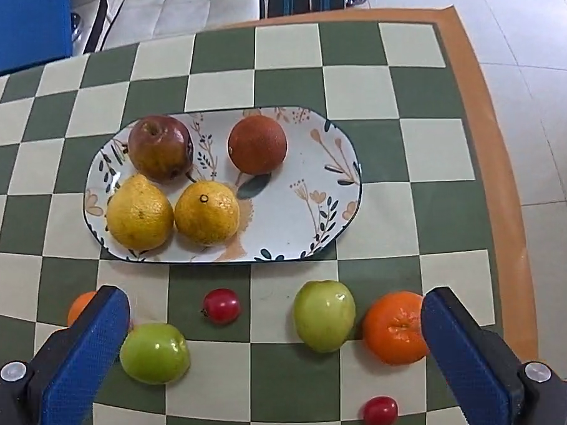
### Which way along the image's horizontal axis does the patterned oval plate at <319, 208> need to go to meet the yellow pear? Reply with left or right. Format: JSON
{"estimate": "left"}

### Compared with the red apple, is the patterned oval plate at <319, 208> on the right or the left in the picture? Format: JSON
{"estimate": "right"}

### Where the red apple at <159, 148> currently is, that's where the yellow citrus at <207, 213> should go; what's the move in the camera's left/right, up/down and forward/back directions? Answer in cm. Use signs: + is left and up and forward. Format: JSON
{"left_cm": 4.9, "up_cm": 5.6, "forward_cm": 2.6}

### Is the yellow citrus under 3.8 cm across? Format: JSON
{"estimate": false}

